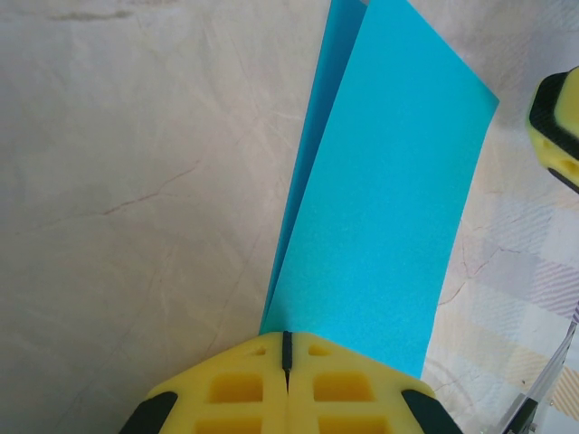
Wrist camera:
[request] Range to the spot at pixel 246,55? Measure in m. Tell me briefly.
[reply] Roughly 0.065 metres.
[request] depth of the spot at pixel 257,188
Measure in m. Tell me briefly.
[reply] Roughly 0.075 metres.
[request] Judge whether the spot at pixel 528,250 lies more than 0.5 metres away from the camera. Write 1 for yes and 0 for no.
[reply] 0
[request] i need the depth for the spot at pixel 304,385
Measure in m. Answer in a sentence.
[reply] The camera is 0.063 metres from the spot at pixel 304,385.
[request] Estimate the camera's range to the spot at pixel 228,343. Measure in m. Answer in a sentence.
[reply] It's about 0.081 metres away.
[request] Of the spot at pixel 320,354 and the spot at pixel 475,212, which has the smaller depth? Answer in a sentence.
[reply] I'd say the spot at pixel 320,354.
